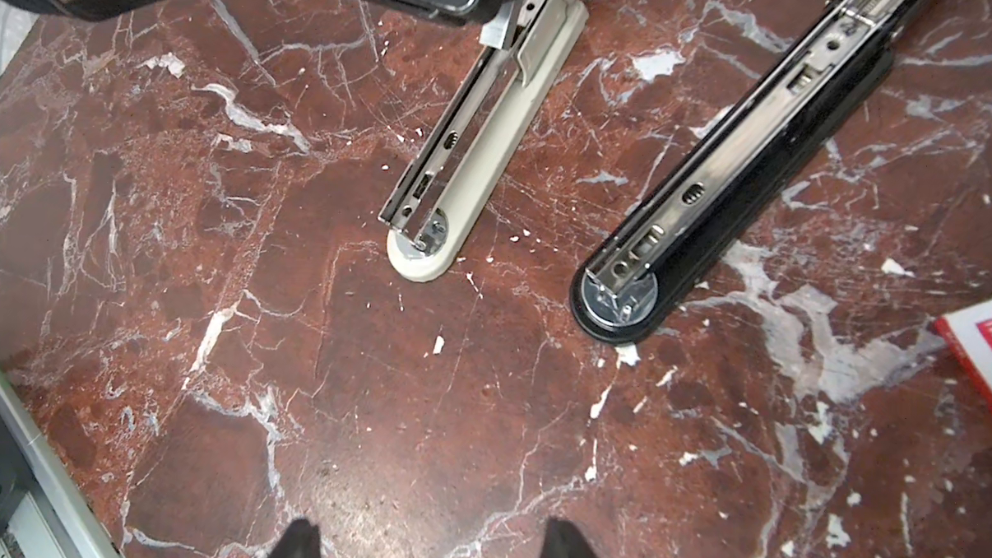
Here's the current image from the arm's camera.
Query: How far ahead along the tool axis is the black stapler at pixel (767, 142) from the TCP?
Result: 5.0 inches
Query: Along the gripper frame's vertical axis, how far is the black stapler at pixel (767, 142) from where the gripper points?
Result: up 0.9 inches
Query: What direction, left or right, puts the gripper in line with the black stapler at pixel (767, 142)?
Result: right
